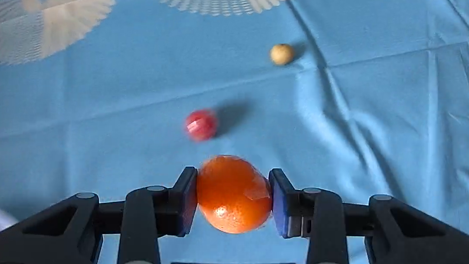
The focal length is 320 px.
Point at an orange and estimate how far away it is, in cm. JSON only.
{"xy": [234, 196], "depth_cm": 12.8}
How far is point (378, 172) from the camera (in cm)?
29.6
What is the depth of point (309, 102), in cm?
34.3
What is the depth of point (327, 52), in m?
0.384
